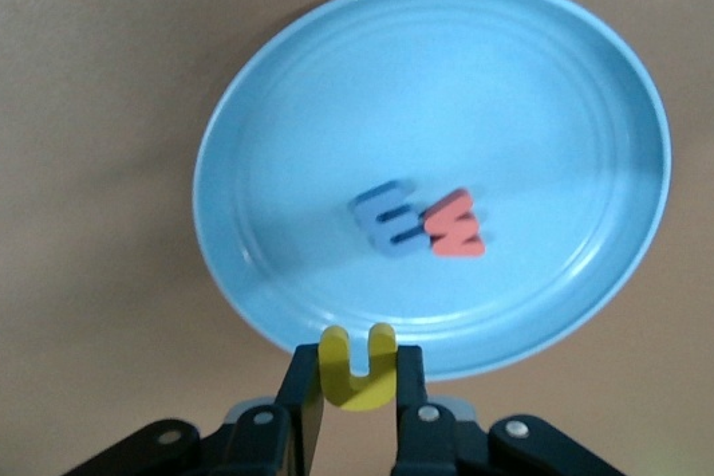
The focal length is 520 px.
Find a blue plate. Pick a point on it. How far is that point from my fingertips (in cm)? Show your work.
Where the fingertips would meet: pixel (358, 370), depth ≈ 16.4 cm
Blue plate: pixel (436, 82), depth ≈ 20.8 cm
Ahead = object depth - fingertip depth = 20.8 - 16.4 = 4.4 cm
Right of the fingertips ≈ 2.8 cm
Down from the fingertips ≈ -9.9 cm
Total distance = √(ahead² + right² + down²) = √(4.4² + 2.8² + (-9.9)²) = 11.2 cm
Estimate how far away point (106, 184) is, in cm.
22.6
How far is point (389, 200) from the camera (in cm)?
22.9
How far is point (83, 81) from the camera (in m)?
0.20
